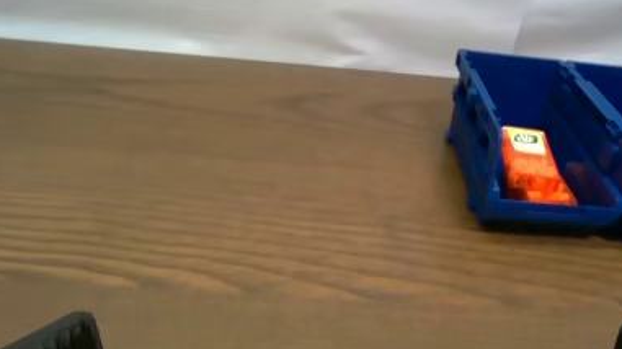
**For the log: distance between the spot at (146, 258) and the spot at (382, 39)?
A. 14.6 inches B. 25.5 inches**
A. 14.6 inches

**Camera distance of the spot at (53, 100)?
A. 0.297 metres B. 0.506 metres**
B. 0.506 metres

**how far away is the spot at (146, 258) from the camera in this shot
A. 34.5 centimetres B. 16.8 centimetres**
A. 34.5 centimetres

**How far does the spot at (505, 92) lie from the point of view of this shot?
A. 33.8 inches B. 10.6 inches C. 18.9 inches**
C. 18.9 inches

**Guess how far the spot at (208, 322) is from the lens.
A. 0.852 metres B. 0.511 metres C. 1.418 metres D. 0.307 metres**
D. 0.307 metres

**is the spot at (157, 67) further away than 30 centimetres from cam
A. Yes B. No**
A. Yes

